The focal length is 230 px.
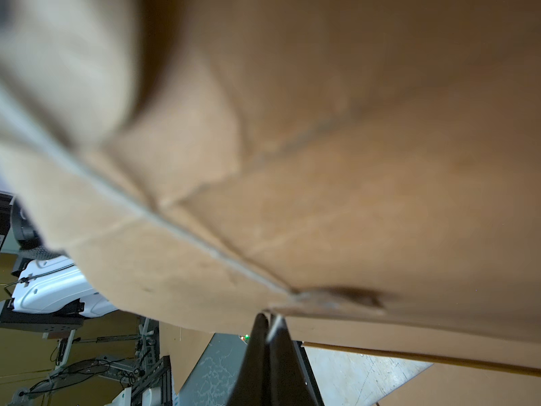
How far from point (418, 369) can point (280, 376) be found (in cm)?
32.6

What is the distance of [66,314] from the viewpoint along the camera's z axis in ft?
1.08

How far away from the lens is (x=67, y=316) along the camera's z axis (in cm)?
33.0

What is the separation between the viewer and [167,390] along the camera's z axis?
684mm

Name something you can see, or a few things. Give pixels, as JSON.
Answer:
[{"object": "thin white string", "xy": [221, 256]}]

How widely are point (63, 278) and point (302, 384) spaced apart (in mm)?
320

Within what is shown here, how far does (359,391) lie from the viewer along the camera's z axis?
1.089ft

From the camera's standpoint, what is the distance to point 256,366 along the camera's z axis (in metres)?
0.07

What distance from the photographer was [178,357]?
686 millimetres

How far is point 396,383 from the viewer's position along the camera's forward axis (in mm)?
303

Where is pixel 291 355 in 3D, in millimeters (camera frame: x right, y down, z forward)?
(6, 42, 70)

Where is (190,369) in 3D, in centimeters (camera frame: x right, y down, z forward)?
(-21.7, 42.3, 62.9)

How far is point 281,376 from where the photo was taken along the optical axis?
2.51 inches
